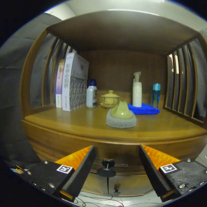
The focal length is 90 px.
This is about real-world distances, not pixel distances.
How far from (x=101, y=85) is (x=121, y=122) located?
343 millimetres

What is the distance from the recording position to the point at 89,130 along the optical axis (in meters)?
0.187

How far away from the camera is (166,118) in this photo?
27.2cm

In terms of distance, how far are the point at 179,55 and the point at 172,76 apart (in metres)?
0.145

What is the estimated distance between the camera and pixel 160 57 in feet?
1.361

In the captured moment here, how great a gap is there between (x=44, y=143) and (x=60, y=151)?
0.176ft

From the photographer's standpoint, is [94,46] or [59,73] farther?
[94,46]

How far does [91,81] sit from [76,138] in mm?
285

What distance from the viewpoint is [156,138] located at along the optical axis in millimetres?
151

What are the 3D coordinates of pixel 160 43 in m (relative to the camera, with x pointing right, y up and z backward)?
(0.241, 0.324, -0.284)

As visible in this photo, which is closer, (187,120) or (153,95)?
(187,120)

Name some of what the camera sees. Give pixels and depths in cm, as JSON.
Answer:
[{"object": "drawer", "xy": [114, 155], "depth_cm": 14.8}, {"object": "sponge", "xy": [121, 116], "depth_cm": 21.6}, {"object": "wooden cabinet", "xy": [116, 135], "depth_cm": 16.9}]

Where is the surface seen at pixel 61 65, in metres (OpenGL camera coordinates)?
(-0.183, 0.183, -0.346)

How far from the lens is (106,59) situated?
48.0 cm

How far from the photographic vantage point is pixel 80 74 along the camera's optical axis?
377 millimetres

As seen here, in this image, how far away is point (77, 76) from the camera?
35.6 centimetres

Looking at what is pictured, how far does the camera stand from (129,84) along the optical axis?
48.1 cm

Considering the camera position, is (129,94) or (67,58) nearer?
(67,58)
